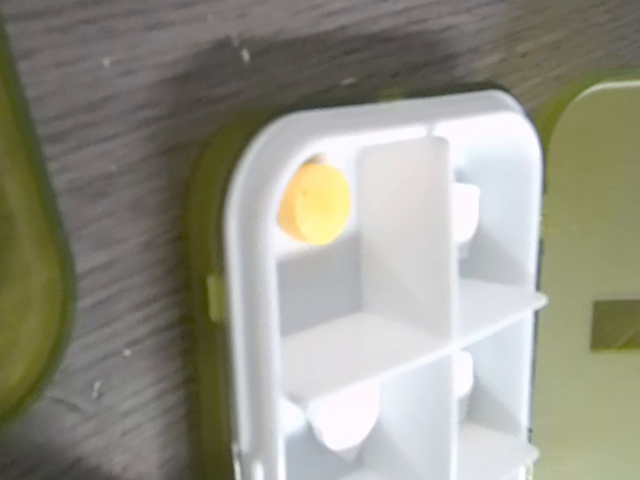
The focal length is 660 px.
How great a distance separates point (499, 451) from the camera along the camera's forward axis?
4.40 inches

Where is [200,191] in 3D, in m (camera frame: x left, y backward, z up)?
(0.017, -0.088, 0.006)

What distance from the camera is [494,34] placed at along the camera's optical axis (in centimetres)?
12.9

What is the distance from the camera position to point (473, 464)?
0.109 meters

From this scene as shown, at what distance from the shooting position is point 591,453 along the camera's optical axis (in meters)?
0.135

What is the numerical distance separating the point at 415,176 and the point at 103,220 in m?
0.041

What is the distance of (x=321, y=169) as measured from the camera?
83mm

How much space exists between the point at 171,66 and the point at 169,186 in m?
0.015

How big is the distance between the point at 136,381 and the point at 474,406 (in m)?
0.056

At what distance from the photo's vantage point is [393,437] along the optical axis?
0.102 metres

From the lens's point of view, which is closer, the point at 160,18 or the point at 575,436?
the point at 160,18

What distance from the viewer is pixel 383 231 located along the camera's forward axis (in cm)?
9.4

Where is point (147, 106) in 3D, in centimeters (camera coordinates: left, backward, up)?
(2.2, -8.2, 1.6)

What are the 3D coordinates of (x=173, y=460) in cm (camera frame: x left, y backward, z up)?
(2.2, -9.6, -3.1)

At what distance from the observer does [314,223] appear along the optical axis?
0.084 metres

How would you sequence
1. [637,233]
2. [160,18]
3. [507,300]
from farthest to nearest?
[637,233] > [507,300] > [160,18]

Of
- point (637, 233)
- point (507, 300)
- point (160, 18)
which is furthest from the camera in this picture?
point (637, 233)

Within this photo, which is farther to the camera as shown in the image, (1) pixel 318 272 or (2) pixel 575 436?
(2) pixel 575 436

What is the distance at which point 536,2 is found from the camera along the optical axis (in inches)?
5.38

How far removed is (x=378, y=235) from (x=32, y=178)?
47 mm

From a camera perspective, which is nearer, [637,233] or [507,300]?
[507,300]

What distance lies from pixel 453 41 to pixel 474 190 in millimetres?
31

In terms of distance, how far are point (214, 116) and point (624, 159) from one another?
73mm
